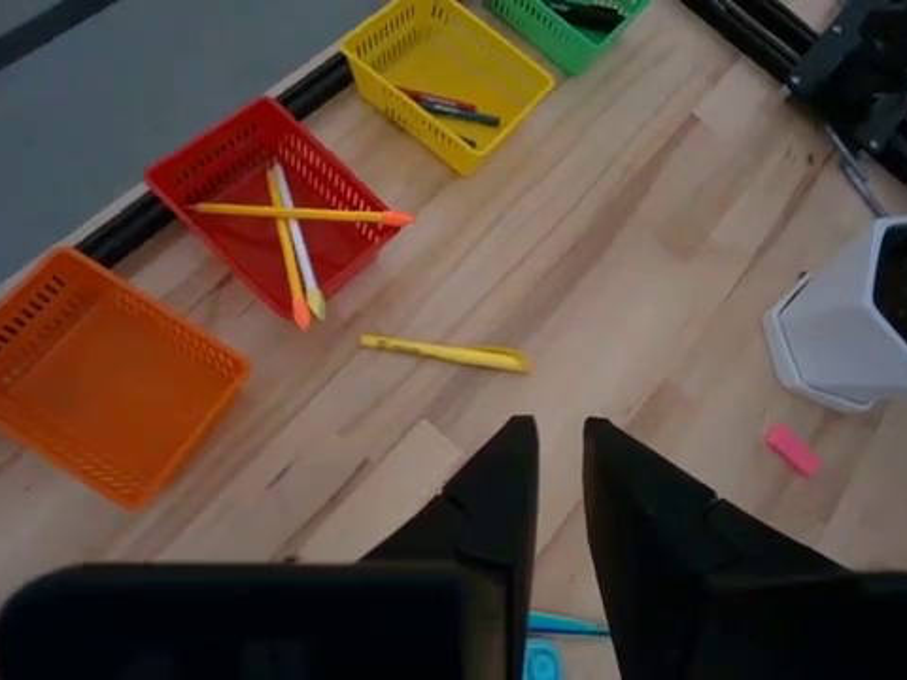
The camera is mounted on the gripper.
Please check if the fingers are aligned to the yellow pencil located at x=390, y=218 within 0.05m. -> no
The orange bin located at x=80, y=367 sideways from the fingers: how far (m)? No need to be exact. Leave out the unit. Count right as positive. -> -0.32
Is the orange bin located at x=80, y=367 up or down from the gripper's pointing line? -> down
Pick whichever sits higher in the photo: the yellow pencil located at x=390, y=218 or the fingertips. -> the yellow pencil located at x=390, y=218
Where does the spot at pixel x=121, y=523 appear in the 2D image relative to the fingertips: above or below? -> below
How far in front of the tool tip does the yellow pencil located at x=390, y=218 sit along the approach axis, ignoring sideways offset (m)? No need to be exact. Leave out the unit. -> 0.35
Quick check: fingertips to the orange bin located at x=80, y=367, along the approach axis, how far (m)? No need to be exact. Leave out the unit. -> 0.30
